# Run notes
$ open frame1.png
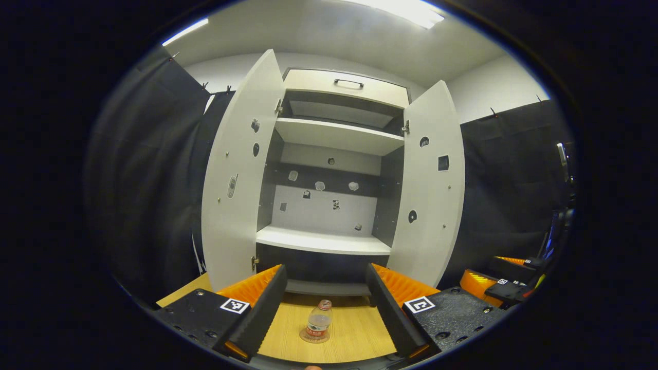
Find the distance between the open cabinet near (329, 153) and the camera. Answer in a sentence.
Its depth is about 31.0in.

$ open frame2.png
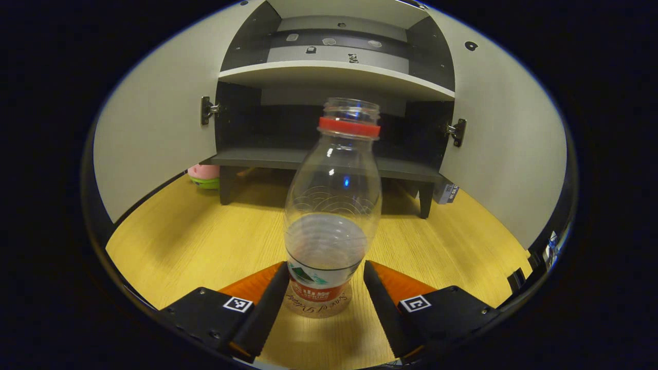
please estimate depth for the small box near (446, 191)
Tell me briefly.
Roughly 14.5in from the viewpoint.

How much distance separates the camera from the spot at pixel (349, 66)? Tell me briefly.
7.6in or so.

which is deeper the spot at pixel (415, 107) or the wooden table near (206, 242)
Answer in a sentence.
It's the spot at pixel (415, 107).

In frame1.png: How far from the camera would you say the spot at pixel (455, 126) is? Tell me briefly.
10.9in, roughly.

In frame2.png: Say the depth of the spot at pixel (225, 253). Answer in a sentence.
It's about 8.3in away.

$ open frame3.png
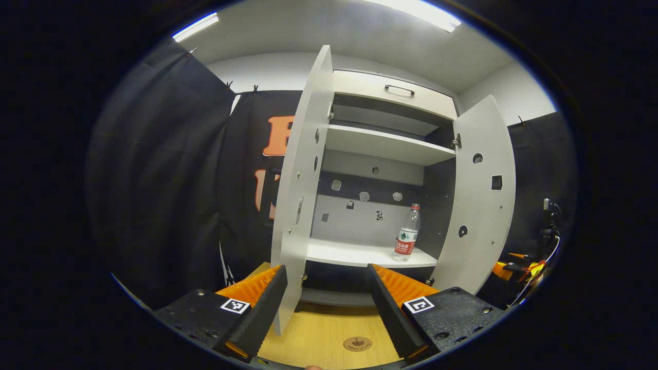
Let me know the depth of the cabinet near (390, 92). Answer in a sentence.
The depth is 18.8in.

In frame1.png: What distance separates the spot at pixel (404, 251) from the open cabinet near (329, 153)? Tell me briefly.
roughly 23.2in

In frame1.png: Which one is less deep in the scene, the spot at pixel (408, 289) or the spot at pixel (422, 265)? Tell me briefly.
Closer: the spot at pixel (408, 289)

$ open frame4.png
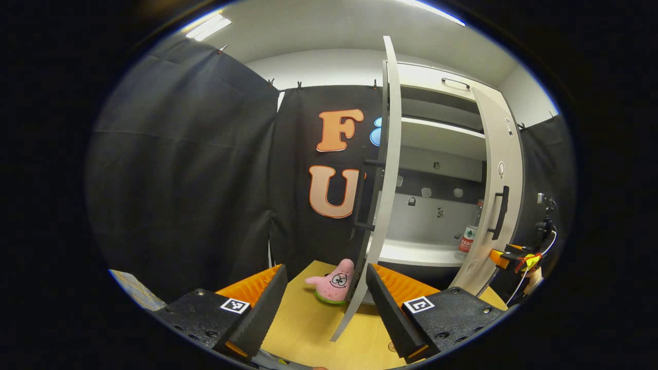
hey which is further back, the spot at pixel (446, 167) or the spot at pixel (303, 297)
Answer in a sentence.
My answer is the spot at pixel (446, 167).

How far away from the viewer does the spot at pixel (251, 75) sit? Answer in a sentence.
Its depth is about 27.3in.

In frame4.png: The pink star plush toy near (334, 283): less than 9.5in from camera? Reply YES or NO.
NO

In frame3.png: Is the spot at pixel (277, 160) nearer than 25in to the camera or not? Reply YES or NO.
NO

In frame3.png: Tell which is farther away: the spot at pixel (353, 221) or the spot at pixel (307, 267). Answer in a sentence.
That would be the spot at pixel (353, 221).

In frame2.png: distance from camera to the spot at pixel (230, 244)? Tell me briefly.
Approximately 9.1in.

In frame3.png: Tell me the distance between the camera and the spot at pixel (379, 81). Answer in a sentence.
The depth is 19.0in.

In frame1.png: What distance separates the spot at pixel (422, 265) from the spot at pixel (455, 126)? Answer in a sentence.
I get 15.5in.

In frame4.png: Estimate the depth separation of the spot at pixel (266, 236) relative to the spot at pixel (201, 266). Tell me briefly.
16.2in behind.

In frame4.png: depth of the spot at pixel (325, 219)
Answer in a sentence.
I'd estimate 34.8in.

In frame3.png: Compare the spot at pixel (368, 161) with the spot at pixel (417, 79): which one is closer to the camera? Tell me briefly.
the spot at pixel (368, 161)

